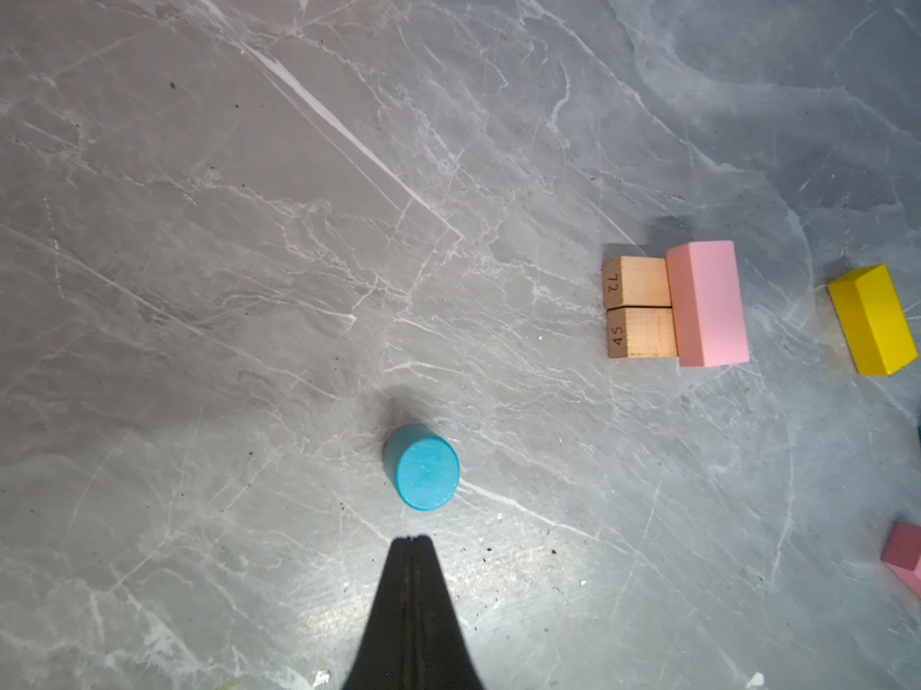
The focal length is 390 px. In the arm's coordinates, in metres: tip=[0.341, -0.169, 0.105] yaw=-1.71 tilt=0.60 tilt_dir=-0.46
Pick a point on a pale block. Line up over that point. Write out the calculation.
Pale block: at (639, 326)
Spot straight below the gripper: (366, 474)
Offset right in the picture ≈ 0.141 m
Offset up in the picture ≈ 0.068 m
Picture right, in the arm's axes = (cos(yaw), sin(yaw)) = (cos(-1.71), sin(-1.71)) = (-0.139, -0.990)
Picture up, in the arm's axes = (-sin(yaw), cos(yaw)) = (0.990, -0.139)
Move = offset right × picture right + offset up × picture up = 0.141 × (-0.139, -0.990) + 0.068 × (0.990, -0.139) = (0.048, -0.149) m
Goal = tip + move = (0.341, -0.169) + (0.048, -0.149) = (0.389, -0.318) m
Length of the move = √(0.048² + (-0.149)²) = 0.157 m
Lined up already (within 0.02 m)? 0.157 ≥ 0.02, so no
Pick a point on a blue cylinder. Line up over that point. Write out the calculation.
Blue cylinder: at (420, 458)
Spot straight below the gripper: (366, 474)
Offset right in the picture ≈ 0.019 m
Offset up in the picture ≈ 0.012 m
Picture right, in the arm's axes = (cos(yaw), sin(yaw)) = (cos(-1.71), sin(-1.71)) = (-0.139, -0.990)
Picture up, in the arm's axes = (-sin(yaw), cos(yaw)) = (0.990, -0.139)
Move = offset right × picture right + offset up × picture up = 0.019 × (-0.139, -0.990) + 0.012 × (0.990, -0.139) = (0.009, -0.020) m
Goal = tip + move = (0.341, -0.169) + (0.009, -0.020) = (0.350, -0.189) m
Length of the move = √(0.009² + (-0.020)²) = 0.022 m
Lined up already (within 0.02 m)? 0.022 ≥ 0.02, so no
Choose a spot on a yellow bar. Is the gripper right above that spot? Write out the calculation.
Yellow bar: at (865, 298)
Spot straight below the gripper: (366, 474)
Offset right in the picture ≈ 0.307 m
Offset up in the picture ≈ 0.089 m
Picture right, in the arm's axes = (cos(yaw), sin(yaw)) = (cos(-1.71), sin(-1.71)) = (-0.139, -0.990)
Picture up, in the arm's axes = (-sin(yaw), cos(yaw)) = (0.990, -0.139)
Move = offset right × picture right + offset up × picture up = 0.307 × (-0.139, -0.990) + 0.089 × (0.990, -0.139) = (0.045, -0.316) m
Goal = tip + move = (0.341, -0.169) + (0.045, -0.316) = (0.386, -0.485) m
Length of the move = √(0.045² + (-0.316)²) = 0.319 m
Lined up (within 0.02 m)? 0.319 ≥ 0.02, so no
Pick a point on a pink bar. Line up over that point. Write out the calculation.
Pink bar: at (708, 312)
Spot straight below the gripper: (366, 474)
Offset right in the picture ≈ 0.168 m
Offset up in the picture ≈ 0.074 m
Picture right, in the arm's axes = (cos(yaw), sin(yaw)) = (cos(-1.71), sin(-1.71)) = (-0.139, -0.990)
Picture up, in the arm's axes = (-sin(yaw), cos(yaw)) = (0.990, -0.139)
Move = offset right × picture right + offset up × picture up = 0.168 × (-0.139, -0.990) + 0.074 × (0.990, -0.139) = (0.050, -0.177) m
Goal = tip + move = (0.341, -0.169) + (0.050, -0.177) = (0.391, -0.346) m
Length of the move = √(0.050² + (-0.177)²) = 0.184 m
Lined up already (within 0.02 m)? 0.184 ≥ 0.02, so no
